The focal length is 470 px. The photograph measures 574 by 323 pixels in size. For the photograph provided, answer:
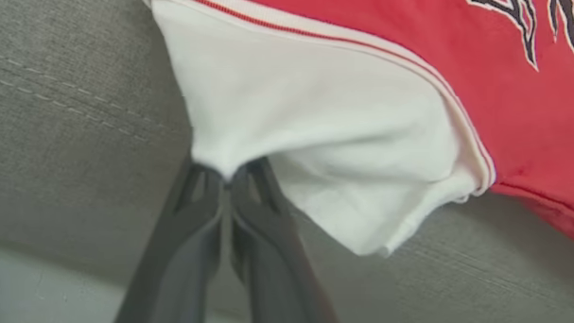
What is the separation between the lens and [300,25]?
18.8 centimetres

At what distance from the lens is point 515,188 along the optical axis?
24.8 centimetres

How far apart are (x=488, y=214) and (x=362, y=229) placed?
12.4 cm

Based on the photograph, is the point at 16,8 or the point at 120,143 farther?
the point at 120,143

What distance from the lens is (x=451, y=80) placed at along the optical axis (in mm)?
233

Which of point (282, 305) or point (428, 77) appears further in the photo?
point (428, 77)

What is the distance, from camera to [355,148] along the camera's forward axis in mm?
154

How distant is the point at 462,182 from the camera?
0.193m

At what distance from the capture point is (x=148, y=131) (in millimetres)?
176

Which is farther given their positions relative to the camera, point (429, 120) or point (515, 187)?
point (515, 187)

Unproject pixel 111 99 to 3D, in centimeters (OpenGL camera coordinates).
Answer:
(-6.7, 2.3, -16.6)

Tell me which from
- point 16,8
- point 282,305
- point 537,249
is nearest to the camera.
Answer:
point 282,305

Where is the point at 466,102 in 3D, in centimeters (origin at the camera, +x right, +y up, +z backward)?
(8.6, 2.9, -23.8)

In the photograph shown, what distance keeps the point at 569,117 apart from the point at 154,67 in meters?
0.236

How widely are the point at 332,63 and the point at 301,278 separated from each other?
11.6cm

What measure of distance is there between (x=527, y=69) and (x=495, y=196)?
2.85 inches

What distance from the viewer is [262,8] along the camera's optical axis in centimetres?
18.3

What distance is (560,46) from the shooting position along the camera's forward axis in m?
0.293

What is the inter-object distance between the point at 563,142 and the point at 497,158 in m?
0.057

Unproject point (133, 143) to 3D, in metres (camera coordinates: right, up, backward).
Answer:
(-0.060, 0.007, -0.175)

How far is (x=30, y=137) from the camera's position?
163 millimetres

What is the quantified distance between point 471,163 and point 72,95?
159mm

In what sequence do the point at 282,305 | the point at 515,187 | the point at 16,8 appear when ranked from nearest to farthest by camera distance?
the point at 282,305, the point at 16,8, the point at 515,187
